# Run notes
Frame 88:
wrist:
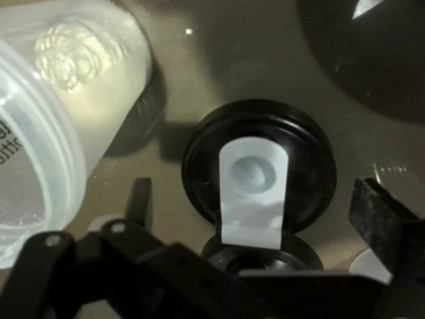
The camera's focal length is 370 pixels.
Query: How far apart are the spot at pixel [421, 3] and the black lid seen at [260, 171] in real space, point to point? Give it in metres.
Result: 0.116 m
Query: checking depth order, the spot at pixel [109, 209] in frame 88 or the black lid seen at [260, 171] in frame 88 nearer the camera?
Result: The black lid seen at [260, 171] in frame 88
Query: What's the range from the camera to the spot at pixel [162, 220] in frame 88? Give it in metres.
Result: 0.294 m
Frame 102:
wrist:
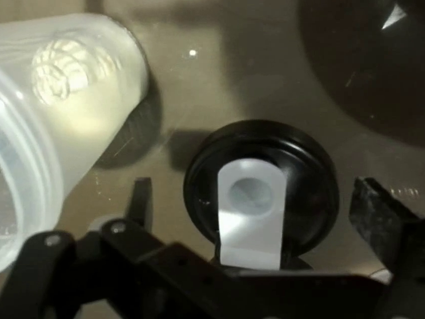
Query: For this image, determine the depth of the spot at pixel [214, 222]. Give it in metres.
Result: 0.249 m
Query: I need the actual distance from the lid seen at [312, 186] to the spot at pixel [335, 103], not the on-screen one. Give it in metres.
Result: 0.050 m
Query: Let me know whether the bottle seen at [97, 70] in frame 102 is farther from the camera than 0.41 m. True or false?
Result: False
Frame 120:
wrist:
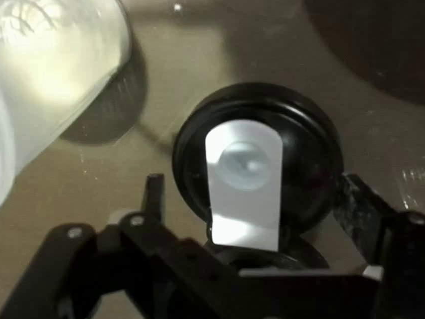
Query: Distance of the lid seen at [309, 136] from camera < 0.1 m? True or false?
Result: False
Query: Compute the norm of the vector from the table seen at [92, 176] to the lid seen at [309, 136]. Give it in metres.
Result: 0.159 m
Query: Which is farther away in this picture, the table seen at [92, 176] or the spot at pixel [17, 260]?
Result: The spot at pixel [17, 260]
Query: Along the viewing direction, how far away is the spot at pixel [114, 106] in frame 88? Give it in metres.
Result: 0.177 m
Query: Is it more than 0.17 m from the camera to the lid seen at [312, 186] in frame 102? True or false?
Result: True
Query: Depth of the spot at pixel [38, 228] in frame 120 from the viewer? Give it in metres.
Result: 0.309 m
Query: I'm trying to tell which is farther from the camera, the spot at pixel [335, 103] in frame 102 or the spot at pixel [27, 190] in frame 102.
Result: The spot at pixel [335, 103] in frame 102
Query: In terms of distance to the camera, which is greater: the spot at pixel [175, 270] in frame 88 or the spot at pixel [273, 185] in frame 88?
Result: The spot at pixel [273, 185] in frame 88
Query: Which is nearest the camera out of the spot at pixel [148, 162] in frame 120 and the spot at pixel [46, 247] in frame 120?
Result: The spot at pixel [46, 247] in frame 120
